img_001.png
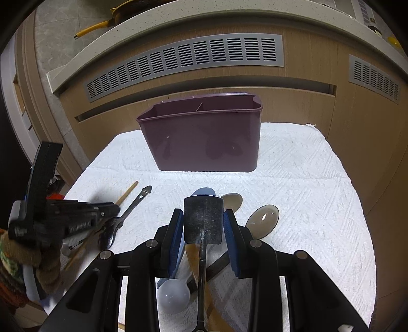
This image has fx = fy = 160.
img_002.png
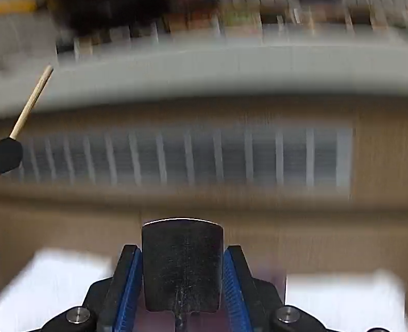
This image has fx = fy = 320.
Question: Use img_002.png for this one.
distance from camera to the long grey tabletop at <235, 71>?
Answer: 32.8 centimetres, roughly.

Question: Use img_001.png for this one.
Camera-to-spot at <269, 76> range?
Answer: It's 28.6 centimetres away.

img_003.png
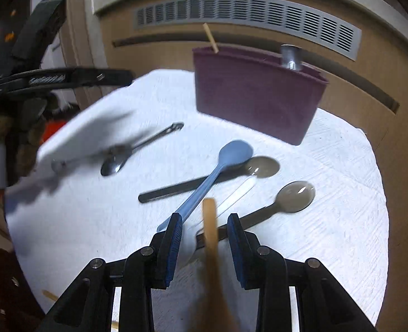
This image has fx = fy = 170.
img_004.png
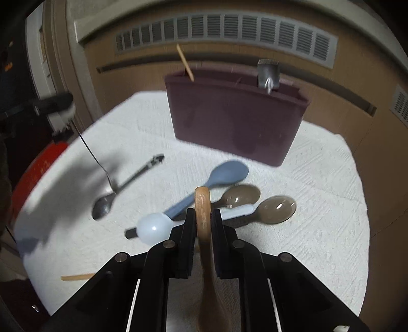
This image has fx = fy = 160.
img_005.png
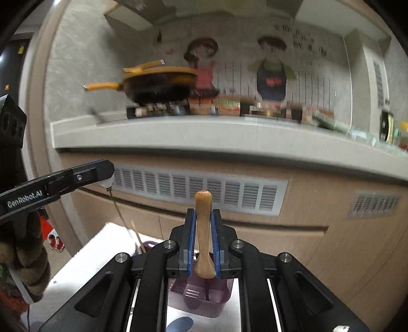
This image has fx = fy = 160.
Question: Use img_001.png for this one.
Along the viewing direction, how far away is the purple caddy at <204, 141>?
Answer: Close to 22.2 centimetres.

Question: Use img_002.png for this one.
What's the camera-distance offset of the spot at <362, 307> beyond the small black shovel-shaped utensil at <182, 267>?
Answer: 24.2 centimetres more distance.

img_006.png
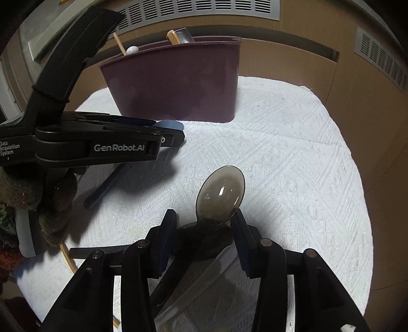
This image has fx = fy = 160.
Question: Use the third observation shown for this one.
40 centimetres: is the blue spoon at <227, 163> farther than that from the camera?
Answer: nope

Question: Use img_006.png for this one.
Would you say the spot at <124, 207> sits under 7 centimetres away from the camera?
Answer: nope

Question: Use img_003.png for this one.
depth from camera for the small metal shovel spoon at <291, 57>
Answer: 19.4 centimetres or so.

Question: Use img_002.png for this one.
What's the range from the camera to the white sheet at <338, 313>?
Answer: Close to 35.8 centimetres.

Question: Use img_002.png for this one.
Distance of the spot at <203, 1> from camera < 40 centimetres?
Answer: nope

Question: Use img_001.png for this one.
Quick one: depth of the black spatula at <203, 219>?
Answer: Approximately 11.8 centimetres.

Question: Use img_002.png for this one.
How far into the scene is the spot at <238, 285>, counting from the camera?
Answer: It's about 9.5 centimetres away.

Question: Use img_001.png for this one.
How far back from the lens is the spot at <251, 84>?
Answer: Maybe 31.8 centimetres.

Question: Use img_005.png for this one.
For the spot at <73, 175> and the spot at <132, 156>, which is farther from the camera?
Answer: The more distant is the spot at <132, 156>.

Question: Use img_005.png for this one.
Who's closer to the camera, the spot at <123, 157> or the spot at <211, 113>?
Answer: The spot at <123, 157>, it seems.

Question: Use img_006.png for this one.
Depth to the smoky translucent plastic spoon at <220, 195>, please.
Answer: 10.7 centimetres from the camera.

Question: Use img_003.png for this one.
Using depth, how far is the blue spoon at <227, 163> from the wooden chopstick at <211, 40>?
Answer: About 22.0 centimetres.

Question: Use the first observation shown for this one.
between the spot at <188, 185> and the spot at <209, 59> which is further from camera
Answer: The spot at <209, 59> is further away.

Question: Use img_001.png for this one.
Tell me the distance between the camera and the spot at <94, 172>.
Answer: Approximately 32.4 centimetres.

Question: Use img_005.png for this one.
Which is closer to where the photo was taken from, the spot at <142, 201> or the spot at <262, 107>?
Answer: The spot at <142, 201>, I think.

